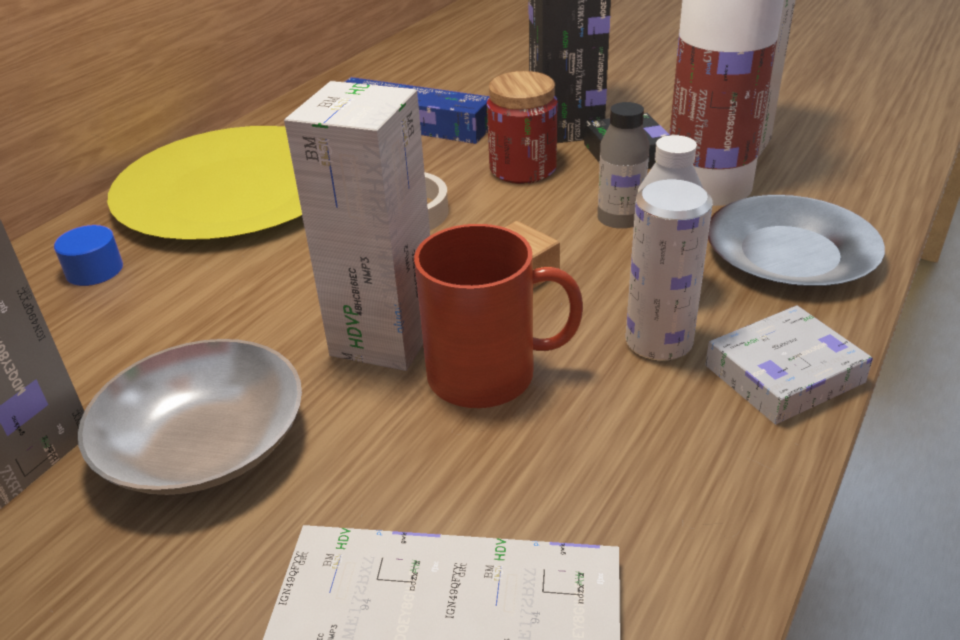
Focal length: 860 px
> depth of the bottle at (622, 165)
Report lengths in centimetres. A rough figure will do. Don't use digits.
Seventy-nine centimetres.
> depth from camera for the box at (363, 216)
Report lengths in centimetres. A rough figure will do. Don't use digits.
Fifty-nine centimetres.
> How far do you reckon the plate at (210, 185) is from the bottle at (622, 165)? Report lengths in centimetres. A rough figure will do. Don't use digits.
Forty-four centimetres.
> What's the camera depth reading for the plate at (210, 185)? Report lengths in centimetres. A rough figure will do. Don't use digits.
Ninety-three centimetres.
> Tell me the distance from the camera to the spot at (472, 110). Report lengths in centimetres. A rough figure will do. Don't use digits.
Ninety-seven centimetres.
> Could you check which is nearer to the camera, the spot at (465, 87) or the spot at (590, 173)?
The spot at (590, 173).
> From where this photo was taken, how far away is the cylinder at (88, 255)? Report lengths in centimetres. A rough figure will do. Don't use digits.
Seventy-seven centimetres.
